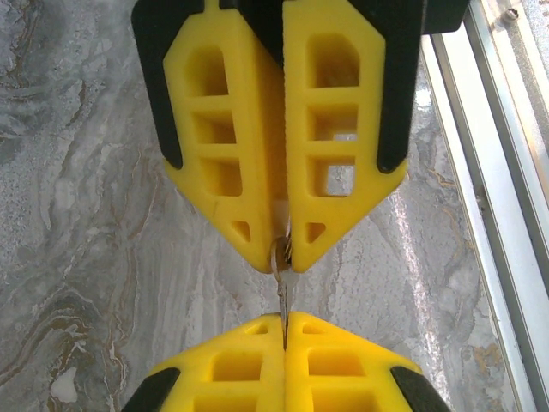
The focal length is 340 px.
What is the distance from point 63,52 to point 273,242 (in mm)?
287

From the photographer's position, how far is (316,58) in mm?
70

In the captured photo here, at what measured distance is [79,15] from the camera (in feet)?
0.913

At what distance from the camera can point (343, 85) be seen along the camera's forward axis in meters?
0.081

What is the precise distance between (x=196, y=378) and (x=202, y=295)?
179 millimetres

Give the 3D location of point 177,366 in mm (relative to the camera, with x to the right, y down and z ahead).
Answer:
(-19, 31, 64)

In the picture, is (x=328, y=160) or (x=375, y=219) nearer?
(x=328, y=160)

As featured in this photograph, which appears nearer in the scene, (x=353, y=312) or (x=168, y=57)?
(x=168, y=57)

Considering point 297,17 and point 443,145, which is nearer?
point 297,17

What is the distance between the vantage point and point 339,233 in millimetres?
79

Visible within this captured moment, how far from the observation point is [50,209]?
0.247m

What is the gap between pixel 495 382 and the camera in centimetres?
21.8

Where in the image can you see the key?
(283, 299)

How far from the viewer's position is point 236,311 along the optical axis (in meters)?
0.230

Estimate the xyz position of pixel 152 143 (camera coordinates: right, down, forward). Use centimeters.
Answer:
(-9.6, -4.8, 25.5)

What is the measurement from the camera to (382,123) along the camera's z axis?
0.066m

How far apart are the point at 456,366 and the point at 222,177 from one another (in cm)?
21.8

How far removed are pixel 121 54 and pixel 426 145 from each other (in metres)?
0.251
